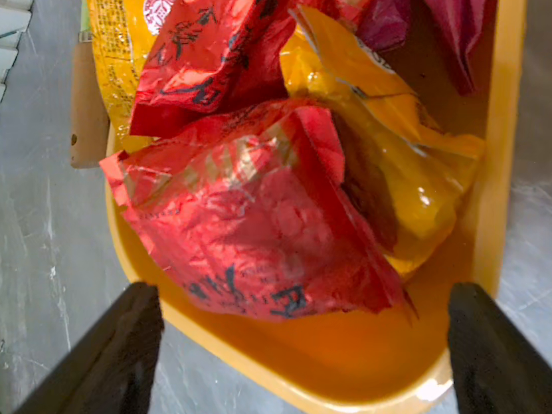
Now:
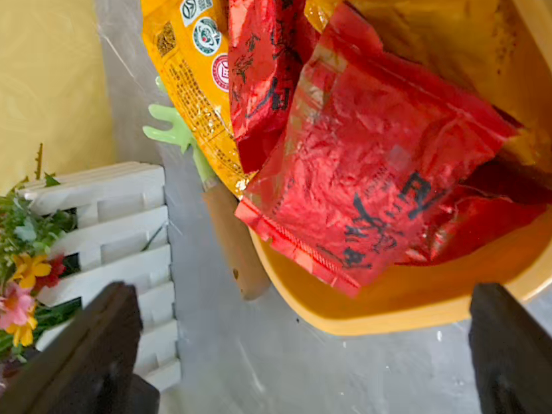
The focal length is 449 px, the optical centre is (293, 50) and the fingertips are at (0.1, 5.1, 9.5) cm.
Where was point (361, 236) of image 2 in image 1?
[216, 290]
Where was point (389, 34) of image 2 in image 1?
[353, 152]
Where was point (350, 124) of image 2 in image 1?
[265, 211]
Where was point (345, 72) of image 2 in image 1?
[288, 171]
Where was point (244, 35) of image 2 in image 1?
[201, 1]
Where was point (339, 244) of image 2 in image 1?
[190, 278]
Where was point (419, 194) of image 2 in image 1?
[291, 304]
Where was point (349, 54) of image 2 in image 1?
[304, 151]
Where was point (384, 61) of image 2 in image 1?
[332, 193]
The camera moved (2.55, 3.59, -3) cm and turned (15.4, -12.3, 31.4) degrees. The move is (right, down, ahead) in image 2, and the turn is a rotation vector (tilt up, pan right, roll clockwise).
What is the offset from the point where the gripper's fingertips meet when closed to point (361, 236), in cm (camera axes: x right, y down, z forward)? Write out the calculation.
In image 1: (216, 290)
Lens distortion: small
With the camera's turn undone = (216, 290) rotated by (-15.4, 12.3, -31.4) degrees = (510, 456)
Disparity in y = 456 - 236 = 220 px
Pixels from centre = 456 - 50 = 406 px
Depth = (focal length * move down - pixels from centre * move ahead) / disparity = (449 * 3.59 - 406 * (-3)) / 220 = (1611.91 - (-1218)) / 220 = 2829.91 / 220 = 12.9 cm
Right of the camera ≈ 1.9 cm
Down from the camera ≈ 5.0 cm
Offset = (right, down, depth) - fingertips = (1.9, 5.0, 12.9) - (0.1, 5.1, 9.5) = (1.8, -0.1, 3.4) cm
Would closing now pinch that exact spot? no
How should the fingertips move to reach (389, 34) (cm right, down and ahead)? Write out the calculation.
In image 1: (353, 152)
Lens distortion: small
With the camera's turn undone = (353, 152) rotated by (-15.4, 12.3, -31.4) degrees = (551, 212)
Disparity in y = 212 - 34 = 178 px
Pixels from centre = 212 - 50 = 162 px
Depth = (focal length * move down - pixels from centre * move ahead) / disparity = (449 * 3.59 - 162 * (-3)) / 178 = (1611.91 - (-486)) / 178 = 2097.91 / 178 = 11.8 cm
Right of the camera = (x - centre x) * depth / focal length = (389 - 293) * 11.8 / 449 = 2.5 cm
Down from the camera = (y - centre y) * depth / focal length = (34 - 50) * 11.8 / 449 = -0.4 cm
Offset = (right, down, depth) - fingertips = (2.5, -0.4, 11.8) - (0.1, 5.1, 9.5) = (2.4, -5.5, 2.3) cm
Would closing now pinch that exact spot? no
